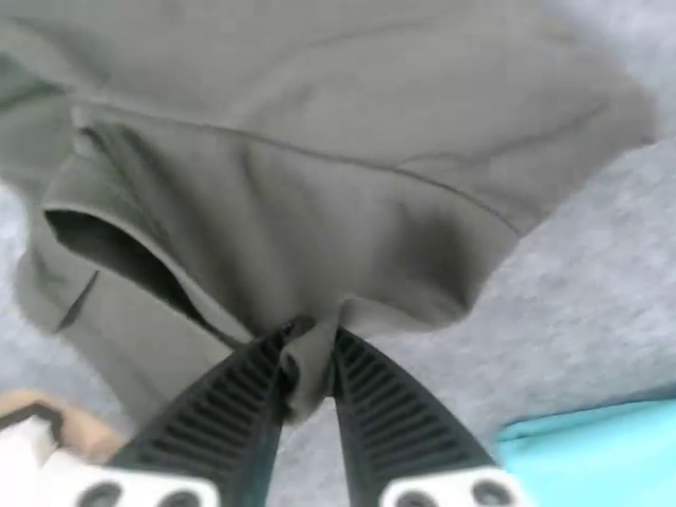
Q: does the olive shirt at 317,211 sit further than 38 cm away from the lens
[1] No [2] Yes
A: [1]
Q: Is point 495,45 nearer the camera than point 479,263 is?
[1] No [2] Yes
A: [2]
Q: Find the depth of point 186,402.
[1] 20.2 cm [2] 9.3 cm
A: [2]
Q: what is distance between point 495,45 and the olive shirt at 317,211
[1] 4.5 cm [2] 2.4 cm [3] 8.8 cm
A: [3]
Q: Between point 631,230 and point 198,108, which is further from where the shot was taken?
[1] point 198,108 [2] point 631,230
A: [2]
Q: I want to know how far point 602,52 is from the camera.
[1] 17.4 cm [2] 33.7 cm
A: [1]
